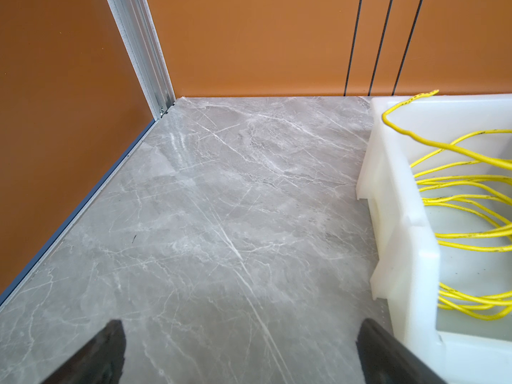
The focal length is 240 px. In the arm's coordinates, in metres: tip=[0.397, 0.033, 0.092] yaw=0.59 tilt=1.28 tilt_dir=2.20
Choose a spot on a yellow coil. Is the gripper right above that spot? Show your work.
Yellow coil: pixel (508, 229)
Where the gripper would land: (254, 383)
Gap right in the picture ≈ 0.161 m
Gap up in the picture ≈ 0.058 m
Picture right, in the arm's axes = (cos(yaw), sin(yaw)) = (cos(0.59), sin(0.59)) = (0.831, 0.556)
Picture up, in the arm's axes = (-sin(yaw), cos(yaw)) = (-0.556, 0.831)
Move = gap right × picture right + gap up × picture up = 0.161 × (0.831, 0.556) + 0.058 × (-0.556, 0.831) = (0.102, 0.138) m
Goal = tip + move = (0.397, 0.033) + (0.102, 0.138) = (0.499, 0.171) m
Length of the move = √(0.102² + 0.138²) = 0.172 m
Lined up (within 0.02 m)? 0.172 ≥ 0.02, so no
